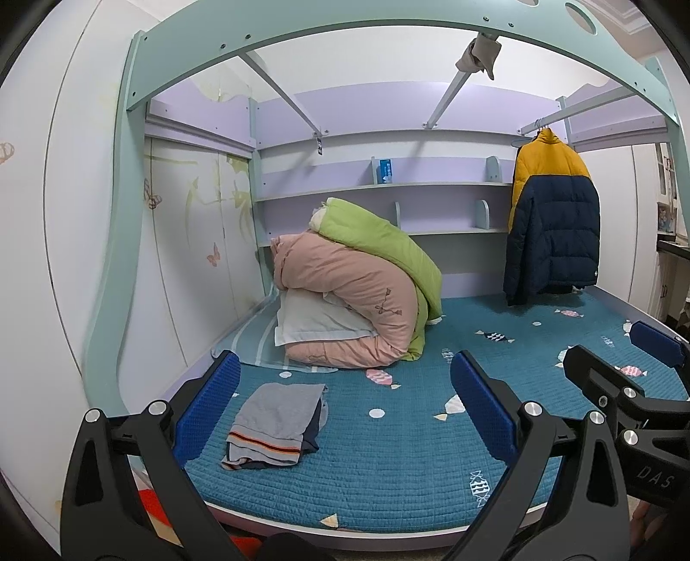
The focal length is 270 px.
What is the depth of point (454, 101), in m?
1.09
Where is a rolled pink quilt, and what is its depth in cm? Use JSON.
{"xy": [349, 298], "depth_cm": 86.7}
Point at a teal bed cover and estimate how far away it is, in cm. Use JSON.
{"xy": [388, 453], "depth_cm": 50.7}
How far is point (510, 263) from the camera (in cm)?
102.0
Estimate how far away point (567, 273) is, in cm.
94.1
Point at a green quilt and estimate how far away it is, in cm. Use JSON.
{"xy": [384, 242], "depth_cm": 95.4}
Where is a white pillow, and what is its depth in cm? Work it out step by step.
Location: (311, 322)
Edges: (321, 294), (326, 341)
Apparent size = sqrt((326 - 321)**2 + (341 - 294)**2) = 47 px
Actual size ~ 16.4 cm
Depth = focal length * actual size / apparent size = 270 * 16.4 / 47 = 94.2 cm
